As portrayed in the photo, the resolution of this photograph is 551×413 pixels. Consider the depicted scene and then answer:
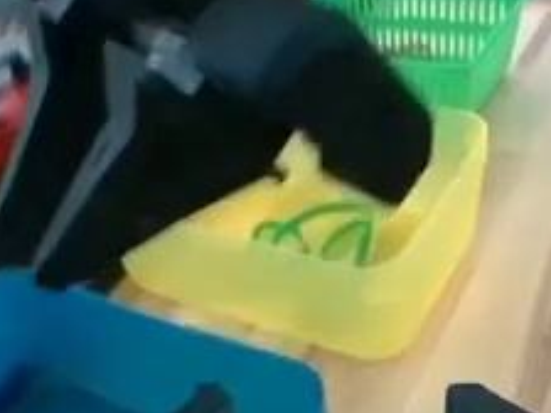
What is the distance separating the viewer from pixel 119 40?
0.829 ft

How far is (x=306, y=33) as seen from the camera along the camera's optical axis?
0.17 meters

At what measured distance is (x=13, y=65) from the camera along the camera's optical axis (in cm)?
177.5

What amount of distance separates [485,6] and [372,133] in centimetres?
39.1

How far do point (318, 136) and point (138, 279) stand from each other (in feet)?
0.90

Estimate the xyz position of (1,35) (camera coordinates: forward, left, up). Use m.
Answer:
(3.051, 1.034, 0.638)

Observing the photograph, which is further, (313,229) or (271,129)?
(313,229)

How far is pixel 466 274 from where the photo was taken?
0.41m

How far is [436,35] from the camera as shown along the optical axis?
57.4cm

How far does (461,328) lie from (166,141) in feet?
0.69

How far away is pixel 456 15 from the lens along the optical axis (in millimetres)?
561

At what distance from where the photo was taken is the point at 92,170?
0.23 metres

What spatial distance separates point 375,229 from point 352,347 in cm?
9.2

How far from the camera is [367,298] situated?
0.34m

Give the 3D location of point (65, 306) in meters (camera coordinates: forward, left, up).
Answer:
(0.356, 0.095, -0.045)

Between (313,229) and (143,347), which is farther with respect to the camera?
(313,229)

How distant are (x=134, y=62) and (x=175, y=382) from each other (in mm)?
168

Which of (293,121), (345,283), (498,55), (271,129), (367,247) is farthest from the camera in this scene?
(498,55)

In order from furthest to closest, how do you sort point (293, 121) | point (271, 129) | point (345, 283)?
1. point (345, 283)
2. point (271, 129)
3. point (293, 121)

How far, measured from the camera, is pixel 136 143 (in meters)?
0.22

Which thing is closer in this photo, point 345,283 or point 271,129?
point 271,129

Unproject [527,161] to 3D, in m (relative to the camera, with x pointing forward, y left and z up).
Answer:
(0.474, -0.148, 0.026)

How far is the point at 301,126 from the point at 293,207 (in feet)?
0.99
